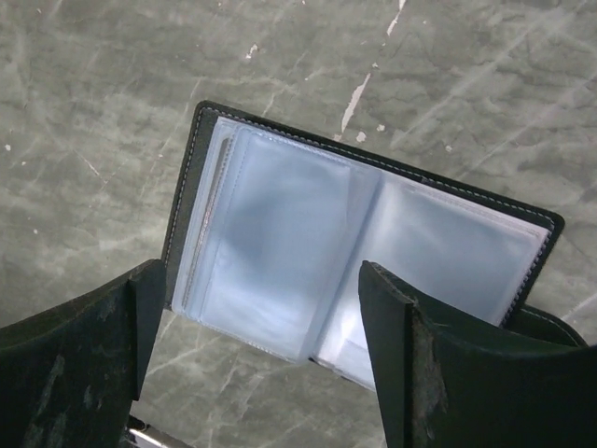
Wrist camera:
How far does the camera sit from the spot at (x=34, y=174)? I need it in centimetres. Just the number. Answer: 20
How far does the camera sit from the spot at (x=261, y=278)? I need it in centimetres. Just the number. Answer: 18
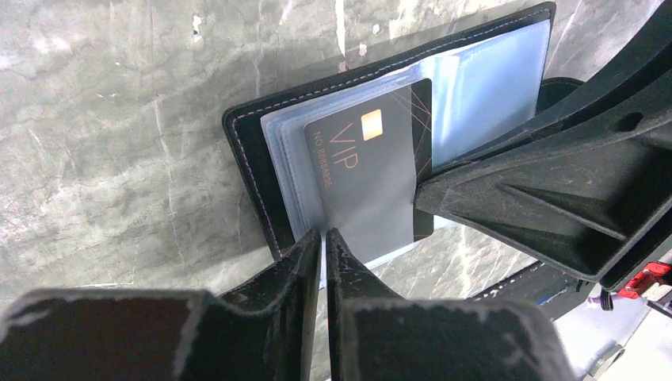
How far does the camera sit from the spot at (x=571, y=321)? I need it in centimetres. Just the number. Answer: 44
How far does the camera sit from the spot at (x=145, y=36)? I need it in centimetres. Just the number. Answer: 10
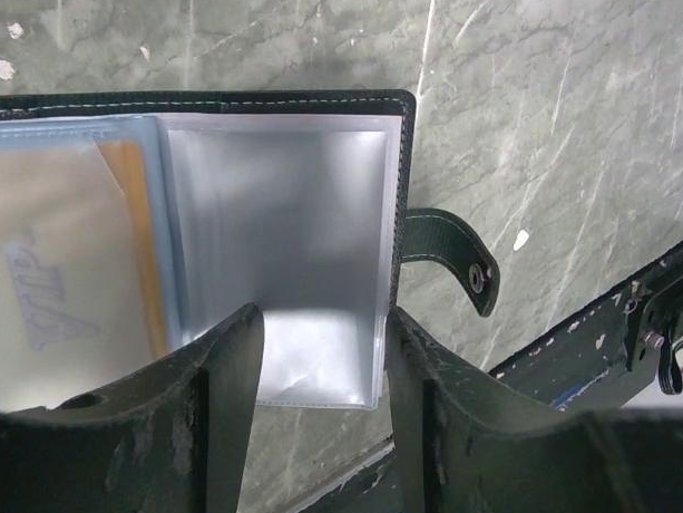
How far does the camera sit from the spot at (x=518, y=27)? I need it in centimetres. Just the number. Answer: 18
How far does the camera sit from the spot at (x=146, y=243)? I need it in centimetres. Just the number. Answer: 13
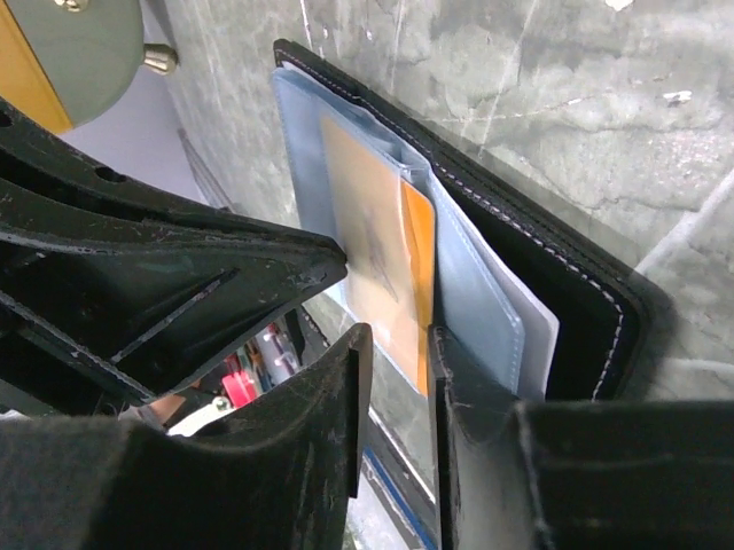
How far does the camera sit from the spot at (x=135, y=24)? I need it in centimetres. Just the number. Answer: 40
How far does the camera sit from the spot at (x=247, y=159)? I need it in centimetres. Just the number. Answer: 34
